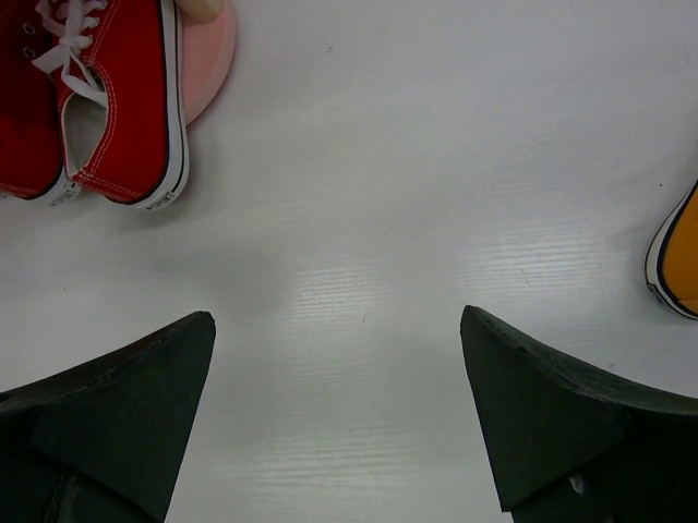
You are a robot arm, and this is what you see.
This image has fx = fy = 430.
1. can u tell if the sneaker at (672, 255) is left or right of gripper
right
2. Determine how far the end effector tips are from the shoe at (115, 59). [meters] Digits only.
0.253
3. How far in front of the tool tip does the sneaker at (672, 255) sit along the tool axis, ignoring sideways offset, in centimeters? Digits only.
7.8
